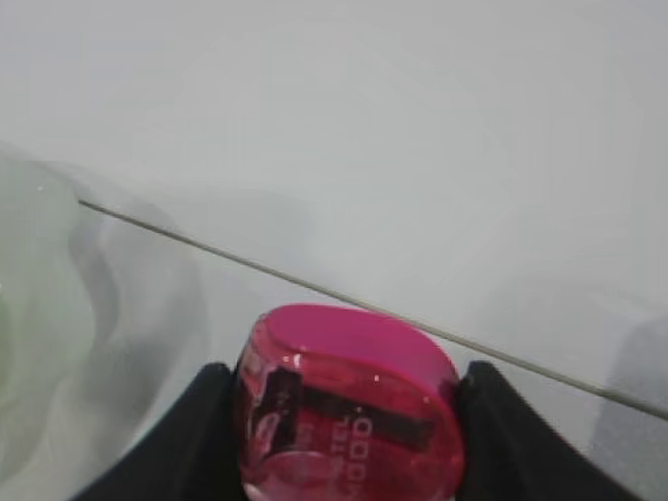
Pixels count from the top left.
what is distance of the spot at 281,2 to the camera Close to 47.3 cm.
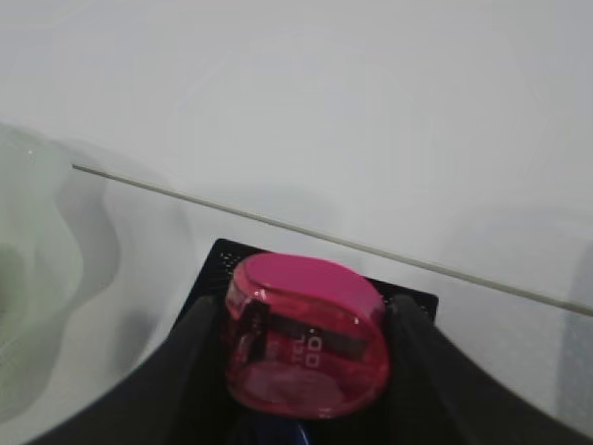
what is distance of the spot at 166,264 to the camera Close to 27.5 cm.
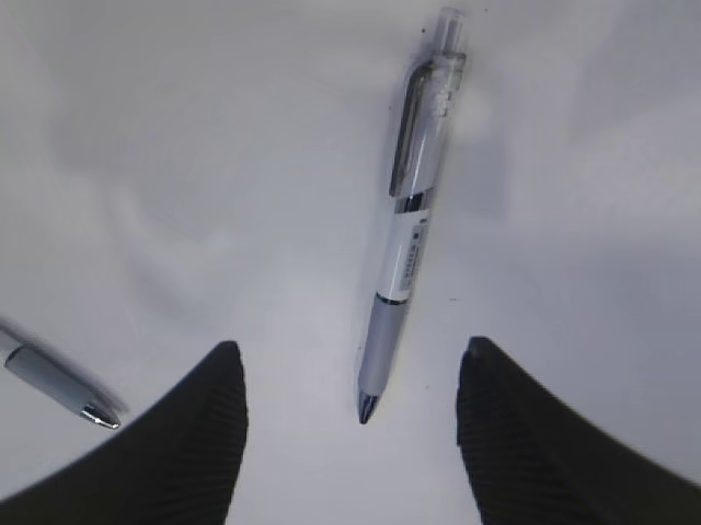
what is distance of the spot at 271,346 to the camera Close to 21.6 cm.
